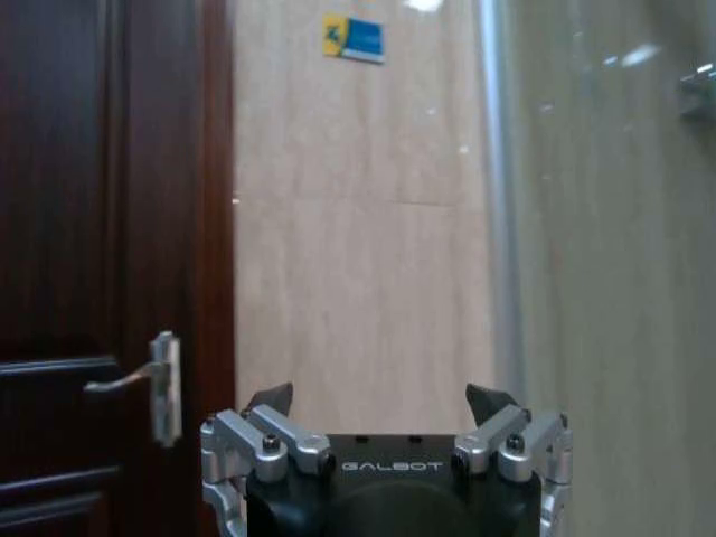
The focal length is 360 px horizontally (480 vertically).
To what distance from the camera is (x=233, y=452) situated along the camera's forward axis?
150 millimetres

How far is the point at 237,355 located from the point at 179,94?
380 mm

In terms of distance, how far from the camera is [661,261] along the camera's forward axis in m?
0.906

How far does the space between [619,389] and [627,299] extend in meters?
0.161

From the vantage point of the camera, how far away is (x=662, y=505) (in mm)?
821

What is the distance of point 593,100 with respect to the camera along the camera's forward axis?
2.893ft

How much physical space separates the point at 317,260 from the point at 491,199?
370 mm

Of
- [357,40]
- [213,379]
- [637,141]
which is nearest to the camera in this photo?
[213,379]

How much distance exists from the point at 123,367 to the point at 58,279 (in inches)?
5.73

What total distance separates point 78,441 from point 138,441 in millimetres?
84

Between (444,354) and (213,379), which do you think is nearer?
(213,379)

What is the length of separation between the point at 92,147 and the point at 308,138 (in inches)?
14.33

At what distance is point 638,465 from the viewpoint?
0.827 m

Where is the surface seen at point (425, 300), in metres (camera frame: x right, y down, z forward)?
(0.120, 0.038, 0.687)

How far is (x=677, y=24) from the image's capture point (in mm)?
1014

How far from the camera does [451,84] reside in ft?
2.458

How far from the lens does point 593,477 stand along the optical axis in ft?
2.627

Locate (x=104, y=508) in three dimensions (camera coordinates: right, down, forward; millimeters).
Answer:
(-412, 282, 574)

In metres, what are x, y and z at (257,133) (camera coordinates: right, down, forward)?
(-0.176, -0.177, 0.610)

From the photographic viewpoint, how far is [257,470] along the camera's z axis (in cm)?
12.3

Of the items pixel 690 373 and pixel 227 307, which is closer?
pixel 227 307

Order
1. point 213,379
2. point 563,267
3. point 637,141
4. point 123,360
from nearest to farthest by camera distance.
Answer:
point 213,379 < point 123,360 < point 563,267 < point 637,141

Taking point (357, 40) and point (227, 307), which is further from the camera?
point (357, 40)
